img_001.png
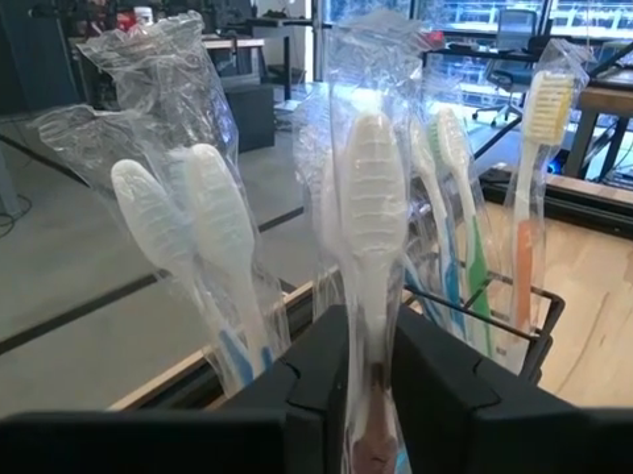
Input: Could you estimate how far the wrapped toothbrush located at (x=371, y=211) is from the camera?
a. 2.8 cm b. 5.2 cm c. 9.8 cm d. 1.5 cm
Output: c. 9.8 cm
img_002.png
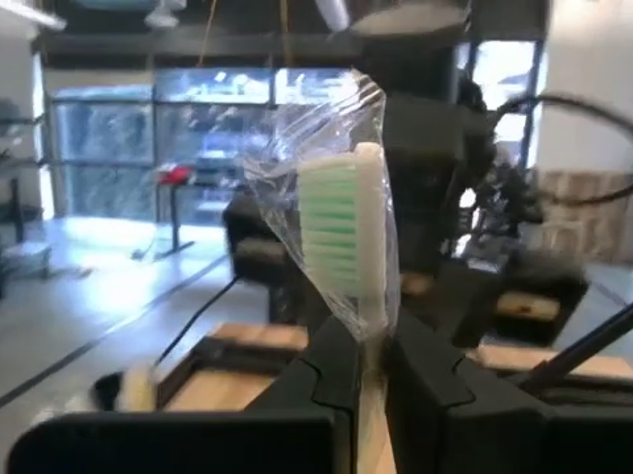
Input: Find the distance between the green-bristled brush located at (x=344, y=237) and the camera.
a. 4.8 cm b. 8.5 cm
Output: b. 8.5 cm
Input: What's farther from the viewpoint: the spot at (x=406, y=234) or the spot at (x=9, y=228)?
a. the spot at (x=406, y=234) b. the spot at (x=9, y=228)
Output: b. the spot at (x=9, y=228)
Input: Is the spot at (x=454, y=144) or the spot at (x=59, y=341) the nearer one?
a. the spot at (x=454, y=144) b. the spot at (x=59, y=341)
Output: a. the spot at (x=454, y=144)
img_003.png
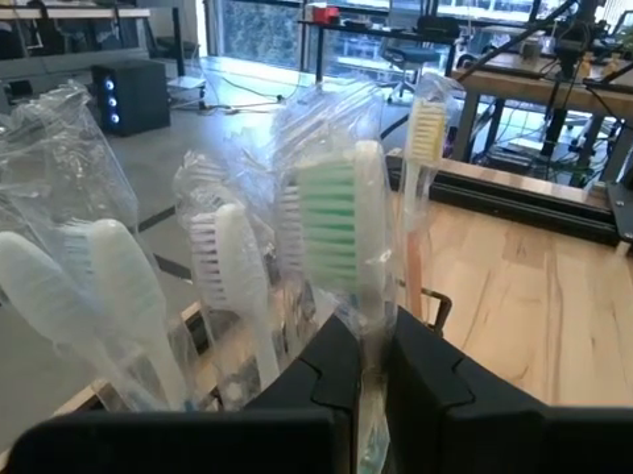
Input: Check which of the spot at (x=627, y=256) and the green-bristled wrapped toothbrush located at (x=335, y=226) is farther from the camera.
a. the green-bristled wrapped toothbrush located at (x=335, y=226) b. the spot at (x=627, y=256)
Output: b. the spot at (x=627, y=256)
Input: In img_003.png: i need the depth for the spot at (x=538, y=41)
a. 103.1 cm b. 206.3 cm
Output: b. 206.3 cm
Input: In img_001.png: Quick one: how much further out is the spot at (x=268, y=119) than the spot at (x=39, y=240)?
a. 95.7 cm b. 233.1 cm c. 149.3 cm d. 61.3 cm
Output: c. 149.3 cm
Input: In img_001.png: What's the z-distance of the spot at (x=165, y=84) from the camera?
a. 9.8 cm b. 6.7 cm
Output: a. 9.8 cm
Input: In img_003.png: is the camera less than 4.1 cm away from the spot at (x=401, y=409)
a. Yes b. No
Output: b. No
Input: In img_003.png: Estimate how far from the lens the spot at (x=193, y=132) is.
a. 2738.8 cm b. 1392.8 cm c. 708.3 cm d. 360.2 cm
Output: d. 360.2 cm
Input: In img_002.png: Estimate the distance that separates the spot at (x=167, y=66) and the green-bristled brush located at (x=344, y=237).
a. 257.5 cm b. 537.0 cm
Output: b. 537.0 cm
